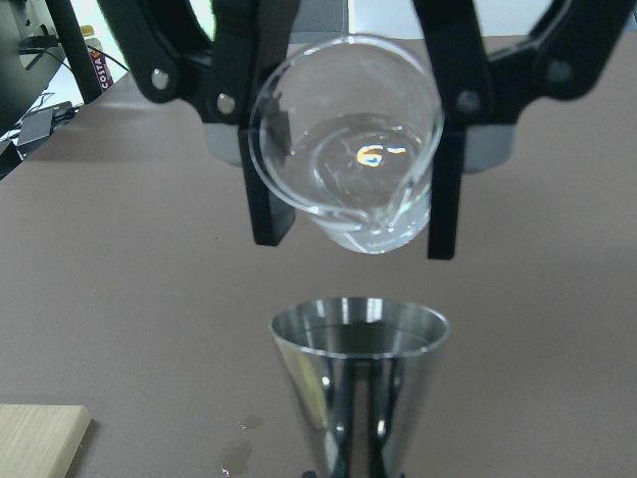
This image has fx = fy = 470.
### How far into the scene is the spot at [329, 443], counting from the camera?
The spot at [329, 443] sits 11.8 centimeters from the camera.

### How far off is the jigger located at [359, 387] from whoever took this picture?
The jigger located at [359, 387] has a depth from the camera of 10.7 centimeters.

### Judging from the image, how far is the jigger located at [359, 387] from the spot at [329, 443]?
From the jigger located at [359, 387] to the spot at [329, 443] it is 2.2 centimeters.

### what depth is the spot at [520, 414] at
The picture puts the spot at [520, 414] at a depth of 33.8 centimeters.

